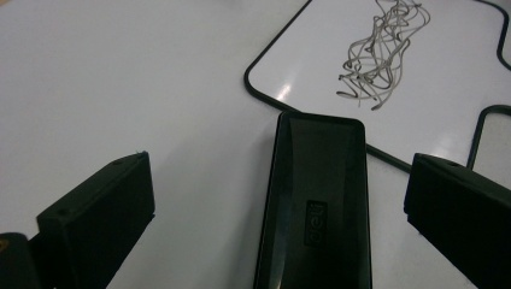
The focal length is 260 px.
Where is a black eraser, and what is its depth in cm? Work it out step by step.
Location: (316, 199)
Opposite edges: (266, 199), (366, 199)
Apparent span = 366 − 266 = 100 px
Actual span ≈ 4.9 cm
Depth = focal length × actual span / apparent span = 260 × 4.9 / 100 = 12.7 cm
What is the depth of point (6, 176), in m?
0.167
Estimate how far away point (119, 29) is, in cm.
23.7
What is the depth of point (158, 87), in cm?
20.2
